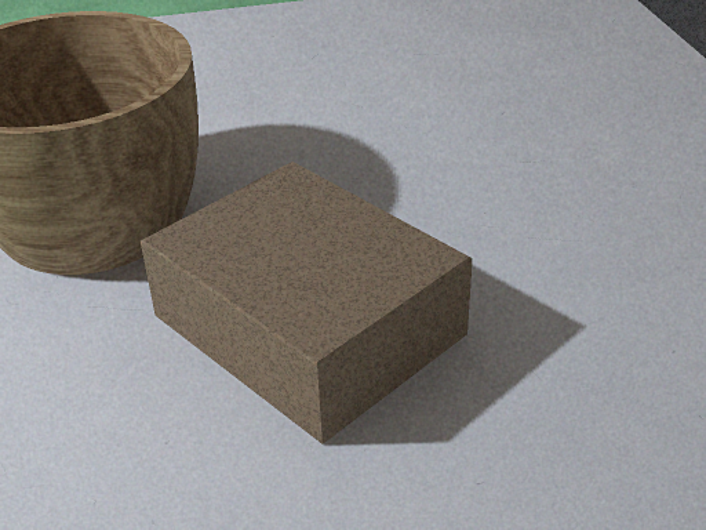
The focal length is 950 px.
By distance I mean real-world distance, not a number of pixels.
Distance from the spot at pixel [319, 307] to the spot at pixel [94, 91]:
20.6 centimeters
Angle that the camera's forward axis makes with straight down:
52°
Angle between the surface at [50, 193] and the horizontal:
86°
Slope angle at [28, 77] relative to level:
86°
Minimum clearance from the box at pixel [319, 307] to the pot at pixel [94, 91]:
2.6 centimeters
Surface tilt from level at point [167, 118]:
89°
